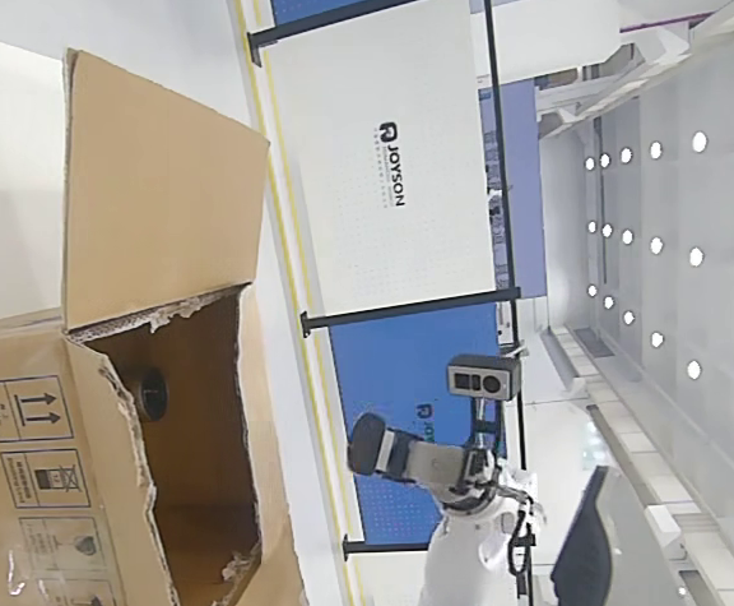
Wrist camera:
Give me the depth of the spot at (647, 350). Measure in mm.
I'd say 7770mm.
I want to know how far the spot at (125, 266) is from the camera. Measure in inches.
12.7in from the camera.
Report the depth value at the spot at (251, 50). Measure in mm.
3273mm from the camera.
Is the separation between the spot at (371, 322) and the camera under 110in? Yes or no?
No.
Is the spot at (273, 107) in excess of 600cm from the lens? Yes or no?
No.
